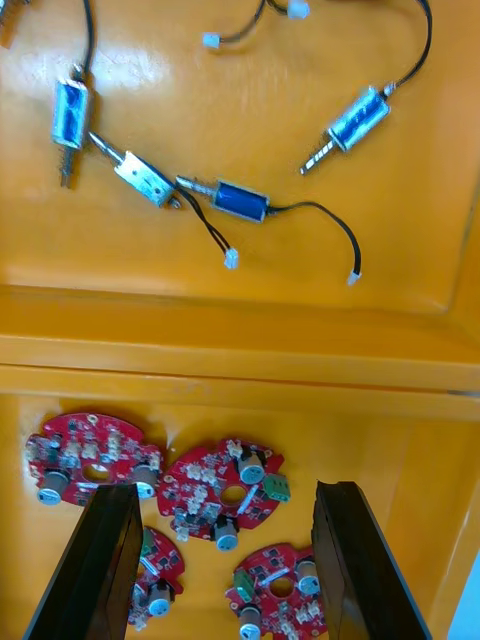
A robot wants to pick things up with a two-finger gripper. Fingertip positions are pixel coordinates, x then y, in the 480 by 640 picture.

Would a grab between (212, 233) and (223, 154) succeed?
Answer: Yes

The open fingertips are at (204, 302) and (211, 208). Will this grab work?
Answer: No

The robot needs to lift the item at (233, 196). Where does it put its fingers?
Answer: [[213, 228], [226, 159]]

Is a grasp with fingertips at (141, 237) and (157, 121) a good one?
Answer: Yes

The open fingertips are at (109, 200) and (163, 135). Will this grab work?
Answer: Yes

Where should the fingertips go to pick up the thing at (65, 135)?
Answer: [[67, 64], [178, 207]]

